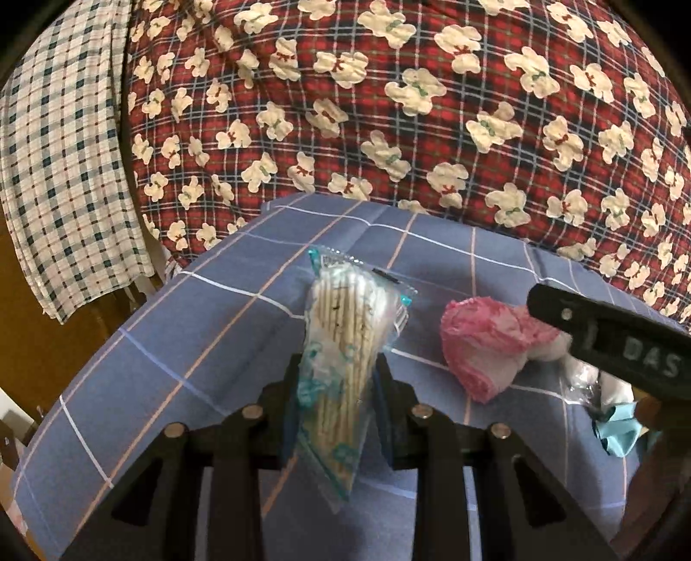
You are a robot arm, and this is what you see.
1. Estimate the true distance between the cotton swab pack at 346,341 and the blue checked cloth at 173,328. Give it in centimetres. Just the number.
15.4
2. distance from camera to the blue checked cloth at 173,328? Give it in centimetres. Just the number.
18.3
3. is the cotton swab pack at 346,341 closer than 25cm to the camera
Answer yes or no.
Yes.
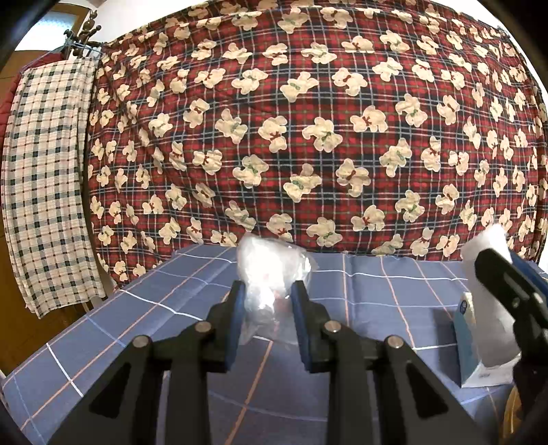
4. Estimate the true distance between the blue checked tablecloth at 171,308 and the red bear-print quilt at 308,120. Give it in centimetres. Just the number.
41.0
5. distance from camera to the red bear-print quilt at 308,120? Give it in centimetres. Just the number.
36.3
6. is the blue checked tablecloth at 171,308 closer than 20cm to the camera
Answer yes or no.
No.
